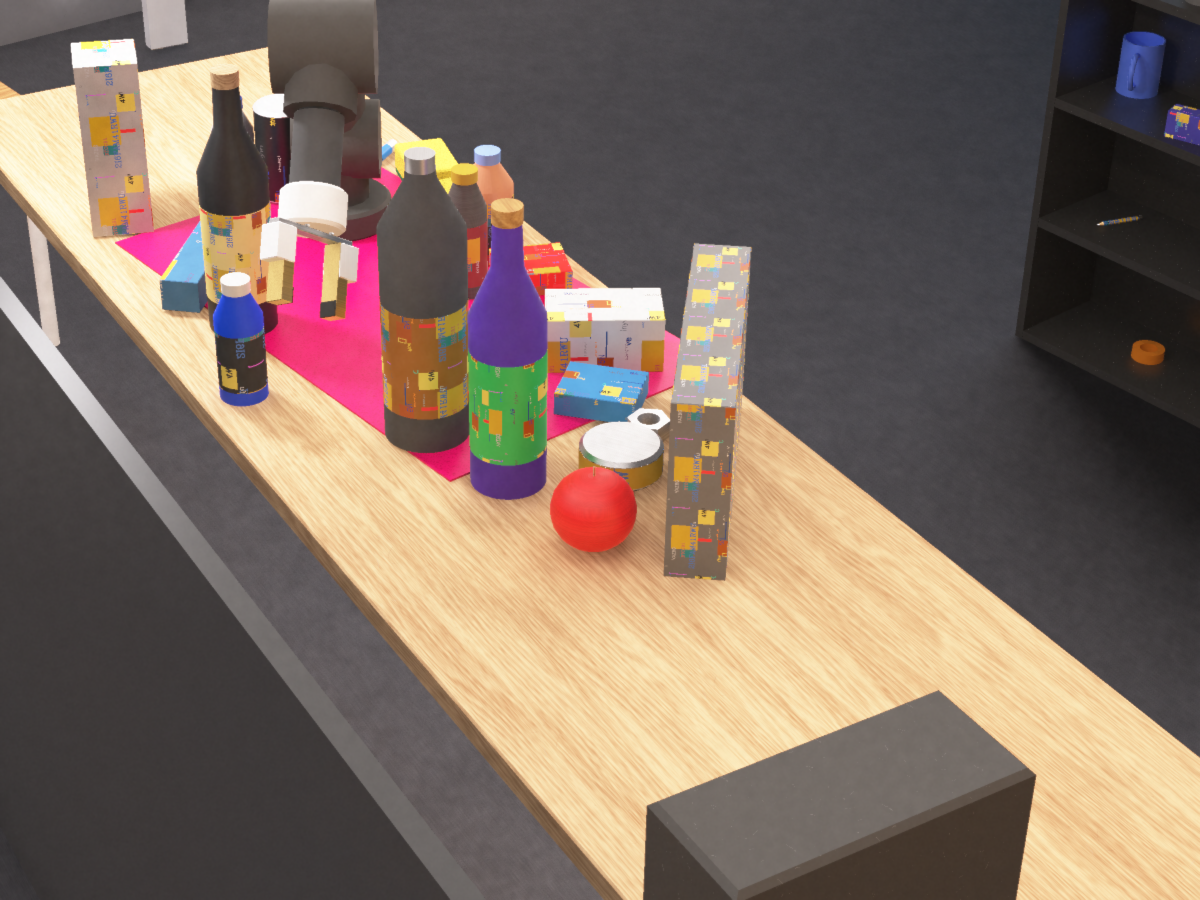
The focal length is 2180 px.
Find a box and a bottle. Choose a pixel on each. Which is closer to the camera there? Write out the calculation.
Box: pixel (112, 137), depth ≈ 254.0 cm
Bottle: pixel (233, 198), depth ≈ 230.9 cm
Compare the depths: 230.9 < 254.0
Answer: bottle
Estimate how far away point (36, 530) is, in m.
2.197
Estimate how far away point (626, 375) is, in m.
2.296
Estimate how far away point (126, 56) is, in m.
2.515
